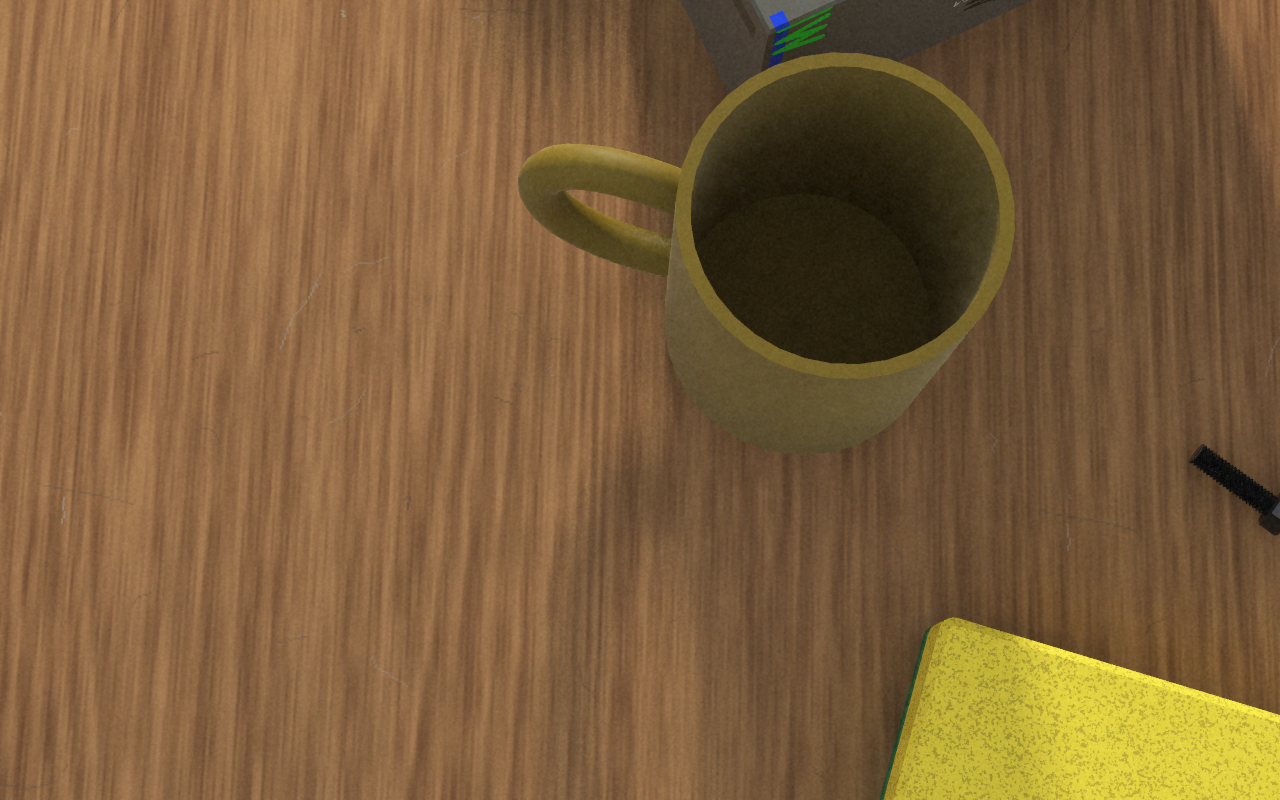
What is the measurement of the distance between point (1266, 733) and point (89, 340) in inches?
11.60

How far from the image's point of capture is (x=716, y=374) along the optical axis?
411 mm

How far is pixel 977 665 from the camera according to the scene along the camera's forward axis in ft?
1.383

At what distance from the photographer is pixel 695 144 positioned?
14.85 inches

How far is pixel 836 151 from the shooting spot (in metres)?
0.432

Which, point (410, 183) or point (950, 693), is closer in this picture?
point (950, 693)

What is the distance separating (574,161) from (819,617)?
0.430 feet

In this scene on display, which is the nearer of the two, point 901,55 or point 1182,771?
point 1182,771

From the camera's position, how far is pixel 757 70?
434mm

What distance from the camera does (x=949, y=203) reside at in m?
0.414

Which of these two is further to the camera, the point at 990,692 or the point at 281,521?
the point at 281,521

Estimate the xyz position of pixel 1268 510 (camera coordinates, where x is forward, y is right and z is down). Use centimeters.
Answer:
(44.8, 15.2, 2.7)

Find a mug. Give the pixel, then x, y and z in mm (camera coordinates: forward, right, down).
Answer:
(806, 243), at (462, 41, -39)

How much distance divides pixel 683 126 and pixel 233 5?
0.120m

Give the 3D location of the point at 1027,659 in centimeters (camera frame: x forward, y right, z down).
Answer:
(42.2, 8.8, 5.9)

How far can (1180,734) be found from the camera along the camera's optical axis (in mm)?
419

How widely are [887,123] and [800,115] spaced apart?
0.063 feet

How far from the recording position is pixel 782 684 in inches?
17.52
